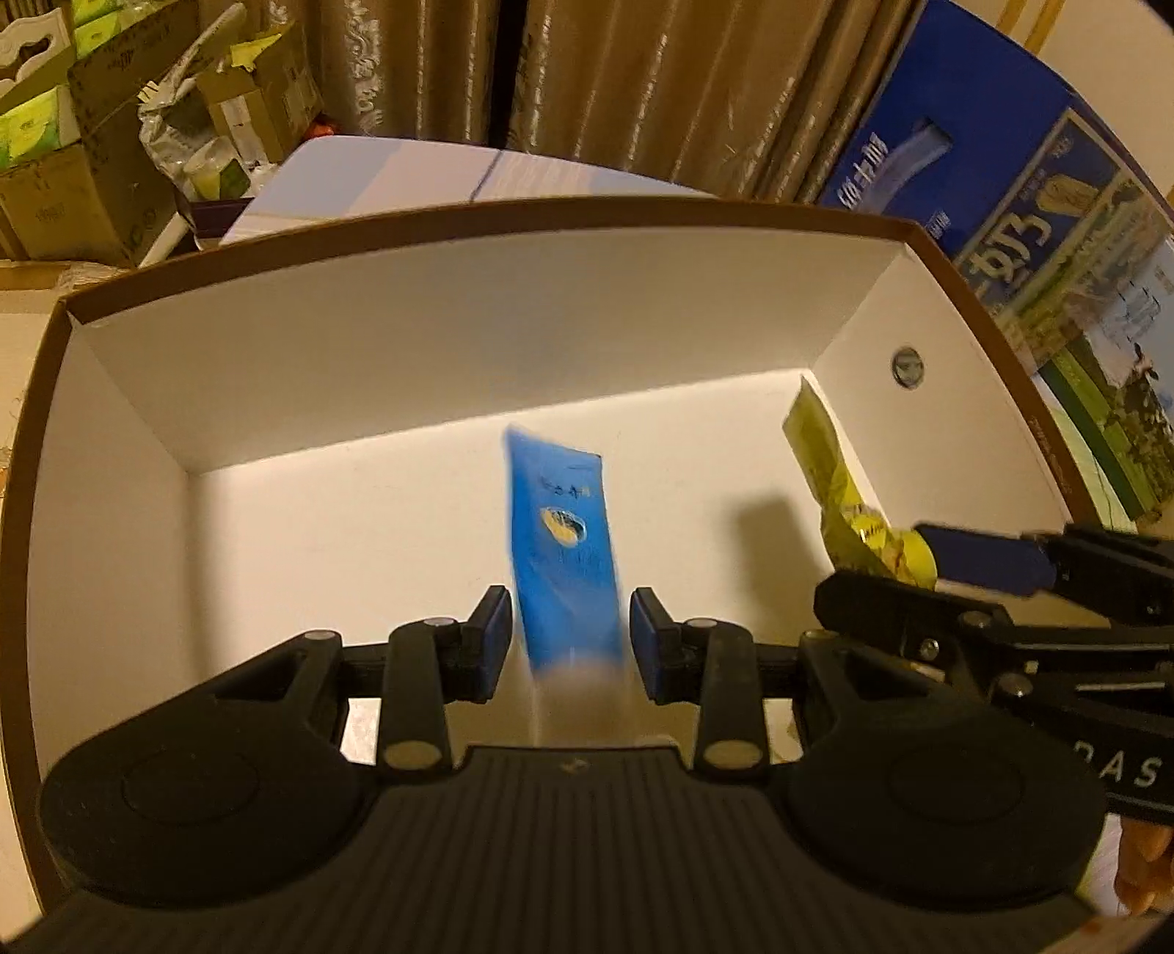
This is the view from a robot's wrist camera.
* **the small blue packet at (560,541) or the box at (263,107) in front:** The small blue packet.
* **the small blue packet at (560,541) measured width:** 0.040 m.
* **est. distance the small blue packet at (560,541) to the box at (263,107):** 0.776 m.
